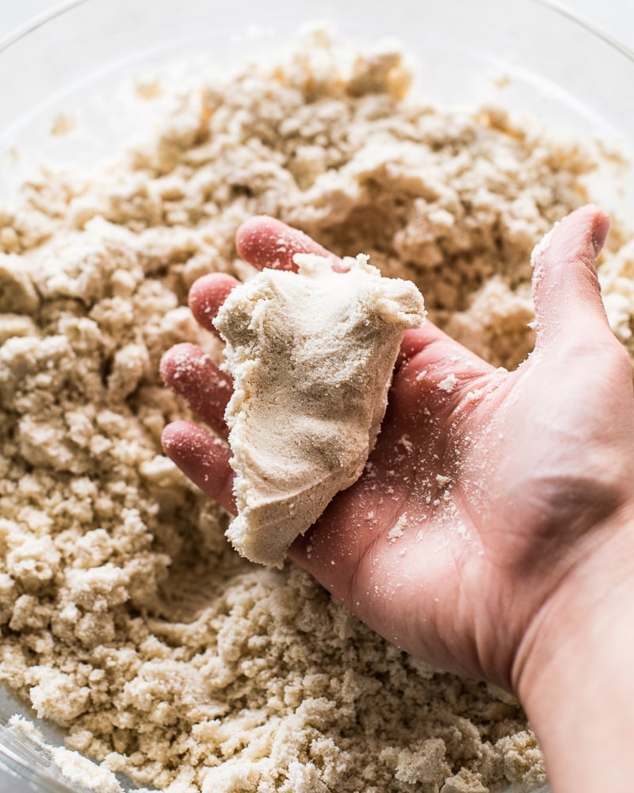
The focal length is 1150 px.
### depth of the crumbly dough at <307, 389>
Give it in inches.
Depth: 13.7 inches.

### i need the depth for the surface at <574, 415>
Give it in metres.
Roughly 0.317 metres.

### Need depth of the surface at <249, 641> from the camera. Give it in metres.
Looks like 0.357 metres.

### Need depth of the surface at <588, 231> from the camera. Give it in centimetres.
Somewhere near 34.1 centimetres.

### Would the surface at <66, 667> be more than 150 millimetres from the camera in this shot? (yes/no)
Yes.

